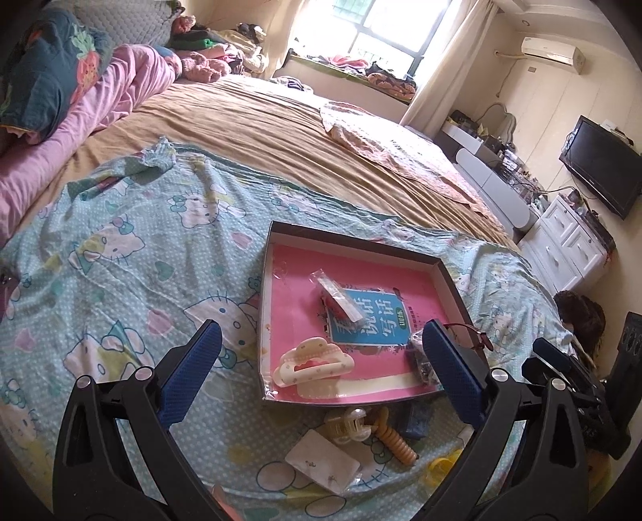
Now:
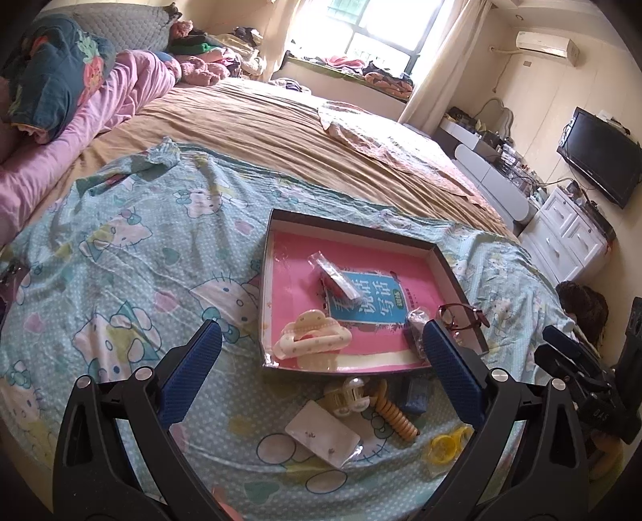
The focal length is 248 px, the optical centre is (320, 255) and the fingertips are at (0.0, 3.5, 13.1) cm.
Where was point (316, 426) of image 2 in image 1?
[316, 454]
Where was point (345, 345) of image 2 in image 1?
[347, 372]
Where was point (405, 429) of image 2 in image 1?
[405, 454]
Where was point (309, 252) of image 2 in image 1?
[310, 268]
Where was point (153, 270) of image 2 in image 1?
[145, 286]
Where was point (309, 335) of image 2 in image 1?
[310, 363]
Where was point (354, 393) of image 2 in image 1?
[355, 424]
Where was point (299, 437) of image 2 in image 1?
[299, 466]
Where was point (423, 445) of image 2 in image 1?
[421, 468]
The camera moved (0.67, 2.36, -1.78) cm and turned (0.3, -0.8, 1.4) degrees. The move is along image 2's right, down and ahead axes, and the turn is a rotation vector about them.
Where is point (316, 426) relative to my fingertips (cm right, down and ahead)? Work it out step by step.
In image 1: (316, 454)
Lens distortion: too large to triangulate
Depth by eye ≈ 17.8 cm
Right of the camera ≈ -0.3 cm
Down from the camera ≈ 14.8 cm
Offset = (right, down, depth) − fingertips = (-0.3, 14.8, 17.8) − (0.0, 3.5, 13.1) = (-0.3, 11.3, 4.7) cm
Is that point where the fingertips would close? no
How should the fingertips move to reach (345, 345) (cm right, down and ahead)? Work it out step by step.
In image 1: (347, 372)
Lens distortion: too large to triangulate
Depth by eye ≈ 23.9 cm
Right of the camera ≈ 2.6 cm
Down from the camera ≈ 9.1 cm
Offset = (right, down, depth) − fingertips = (2.6, 9.1, 23.9) − (0.0, 3.5, 13.1) = (2.6, 5.6, 10.8) cm
Is that point where the fingertips would close? no
